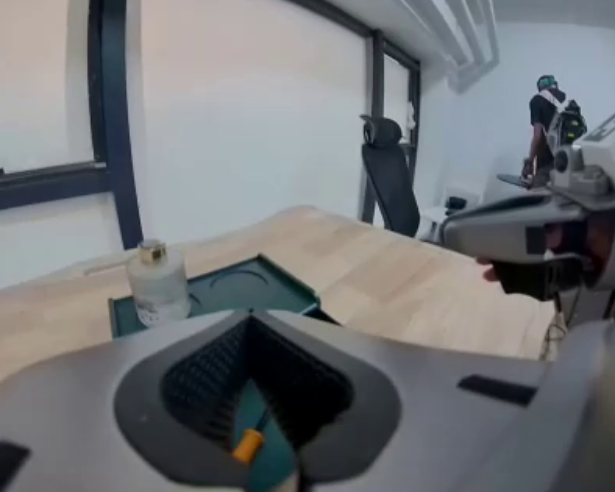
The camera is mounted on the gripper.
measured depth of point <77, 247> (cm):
56.6
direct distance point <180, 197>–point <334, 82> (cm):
114.2
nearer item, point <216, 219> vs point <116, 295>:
point <116, 295>
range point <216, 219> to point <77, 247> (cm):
57.6
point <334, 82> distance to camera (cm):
124.1
